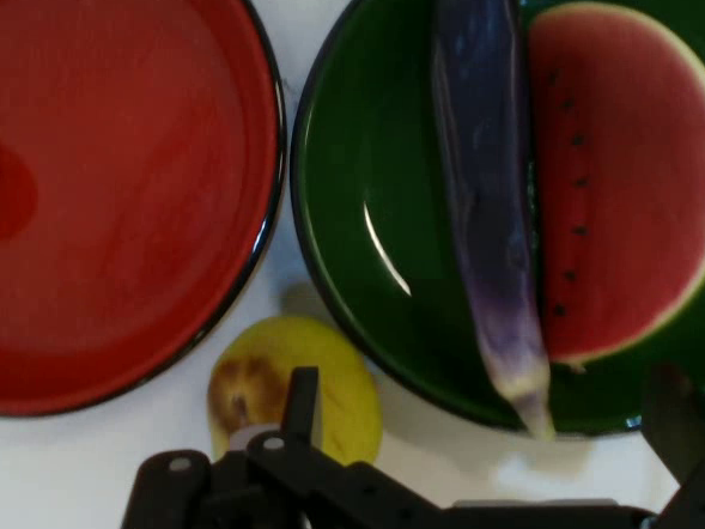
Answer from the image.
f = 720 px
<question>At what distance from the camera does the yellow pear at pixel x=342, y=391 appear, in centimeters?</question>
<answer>28.0 cm</answer>
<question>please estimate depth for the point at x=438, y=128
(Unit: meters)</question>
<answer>0.314 m</answer>
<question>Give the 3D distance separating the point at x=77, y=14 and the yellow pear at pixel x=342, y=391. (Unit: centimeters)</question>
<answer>24.3 cm</answer>
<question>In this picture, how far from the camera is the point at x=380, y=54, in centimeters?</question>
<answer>33.7 cm</answer>
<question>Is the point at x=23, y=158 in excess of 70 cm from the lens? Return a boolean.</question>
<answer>false</answer>
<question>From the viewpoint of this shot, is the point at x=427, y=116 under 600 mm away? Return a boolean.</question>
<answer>true</answer>
